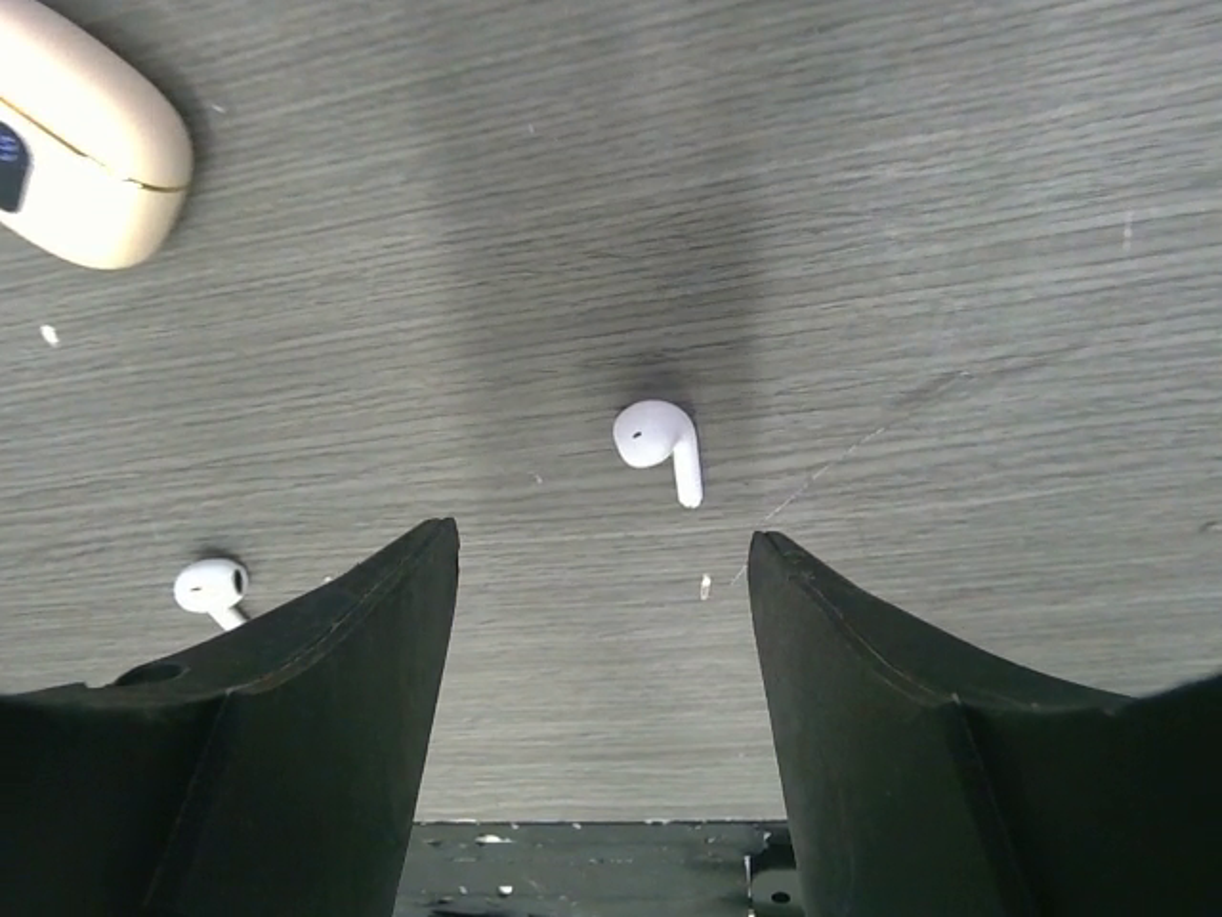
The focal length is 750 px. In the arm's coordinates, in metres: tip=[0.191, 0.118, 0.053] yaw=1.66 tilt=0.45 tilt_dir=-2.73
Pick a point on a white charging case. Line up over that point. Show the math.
White charging case: pixel (96, 148)
Going straight down, the gripper lands at: (624, 470)
Offset right in the image ≈ -0.104 m
Offset up in the image ≈ 0.073 m
Image right, in the arm's axes = (cos(yaw), sin(yaw)) = (cos(1.66), sin(1.66)) = (-0.089, 0.996)
Image up, in the arm's axes = (-sin(yaw), cos(yaw)) = (-0.996, -0.089)
Move = offset right × image right + offset up × image up = -0.104 × (-0.089, 0.996) + 0.073 × (-0.996, -0.089) = (-0.063, -0.110) m
Goal = tip + move = (0.191, 0.118) + (-0.063, -0.110) = (0.128, 0.008) m
Distance to move = √((-0.063)² + (-0.110)²) = 0.127 m
Lined up to begin with (within 0.02 m)? 0.127 ≥ 0.02, so no
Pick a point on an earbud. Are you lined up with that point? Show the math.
Earbud: pixel (655, 430)
Going straight down, the gripper lands at: (624, 470)
Offset right in the image ≈ 0.007 m
Offset up in the image ≈ 0.010 m
Image right, in the arm's axes = (cos(yaw), sin(yaw)) = (cos(1.66), sin(1.66)) = (-0.089, 0.996)
Image up, in the arm's axes = (-sin(yaw), cos(yaw)) = (-0.996, -0.089)
Move = offset right × image right + offset up × image up = 0.007 × (-0.089, 0.996) + 0.010 × (-0.996, -0.089) = (-0.011, 0.006) m
Goal = tip + move = (0.191, 0.118) + (-0.011, 0.006) = (0.180, 0.124) m
Distance to move = √((-0.011)² + 0.006²) = 0.013 m
Lined up (within 0.02 m)? 0.013 < 0.02, so yes
